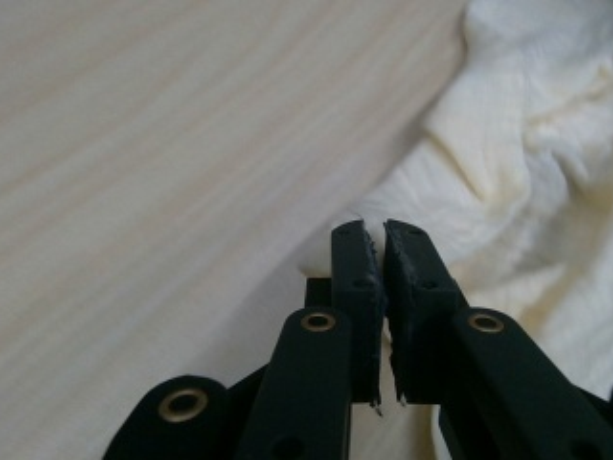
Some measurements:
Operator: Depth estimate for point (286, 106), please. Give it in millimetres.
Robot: About 188 mm
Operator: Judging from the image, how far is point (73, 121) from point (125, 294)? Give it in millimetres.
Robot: About 87 mm
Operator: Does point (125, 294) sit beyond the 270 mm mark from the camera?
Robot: No
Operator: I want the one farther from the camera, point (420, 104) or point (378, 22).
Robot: Point (378, 22)
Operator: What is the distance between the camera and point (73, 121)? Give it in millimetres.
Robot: About 187 mm
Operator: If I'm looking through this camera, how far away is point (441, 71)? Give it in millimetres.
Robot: About 198 mm
